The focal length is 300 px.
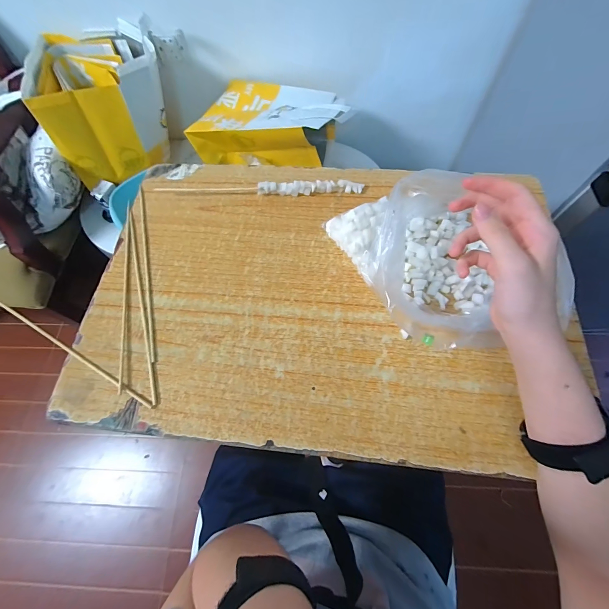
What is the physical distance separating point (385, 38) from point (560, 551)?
1.119 m

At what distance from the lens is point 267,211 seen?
1.454 ft

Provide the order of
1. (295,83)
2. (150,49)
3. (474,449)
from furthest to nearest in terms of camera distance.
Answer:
1. (295,83)
2. (150,49)
3. (474,449)

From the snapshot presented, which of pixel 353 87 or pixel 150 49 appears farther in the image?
pixel 353 87

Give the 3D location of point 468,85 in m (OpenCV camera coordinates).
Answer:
(0.483, -0.645, 0.881)

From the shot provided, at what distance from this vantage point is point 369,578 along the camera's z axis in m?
0.370

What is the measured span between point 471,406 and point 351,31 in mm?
1003

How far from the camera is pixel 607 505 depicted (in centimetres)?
22.9

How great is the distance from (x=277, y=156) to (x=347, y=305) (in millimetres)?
586

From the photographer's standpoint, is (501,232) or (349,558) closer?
(501,232)

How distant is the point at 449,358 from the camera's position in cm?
34.0

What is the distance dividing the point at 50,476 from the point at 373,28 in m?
1.733

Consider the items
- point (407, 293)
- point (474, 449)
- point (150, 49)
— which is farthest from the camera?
point (150, 49)

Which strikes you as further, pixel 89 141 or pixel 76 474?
pixel 76 474

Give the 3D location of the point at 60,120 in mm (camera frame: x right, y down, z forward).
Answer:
(-588, -445, 724)

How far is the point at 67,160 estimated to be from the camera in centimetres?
79.4

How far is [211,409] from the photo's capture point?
0.332 metres

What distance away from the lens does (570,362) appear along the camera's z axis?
0.760 feet

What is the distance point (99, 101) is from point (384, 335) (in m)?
0.907

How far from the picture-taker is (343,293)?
38.1 centimetres

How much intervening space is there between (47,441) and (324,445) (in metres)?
1.283

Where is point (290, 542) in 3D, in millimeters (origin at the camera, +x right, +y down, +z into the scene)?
(-19, 330, 415)

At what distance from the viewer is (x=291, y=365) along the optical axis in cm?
34.8
